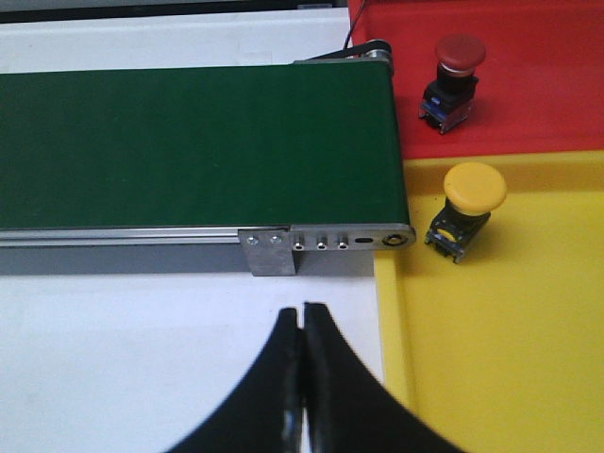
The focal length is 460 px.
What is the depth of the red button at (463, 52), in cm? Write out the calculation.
Real size ~ 3.7 cm
Edge pixels: (435, 52), (485, 52)
Size in pixels = 485 - 435 = 50 px
Distance = focal length * real size / size in pixels = 460 * 3.7 / 50 = 34.0 cm
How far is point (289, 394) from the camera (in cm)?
7.6
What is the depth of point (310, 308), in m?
0.113
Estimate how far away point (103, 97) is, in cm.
36.3
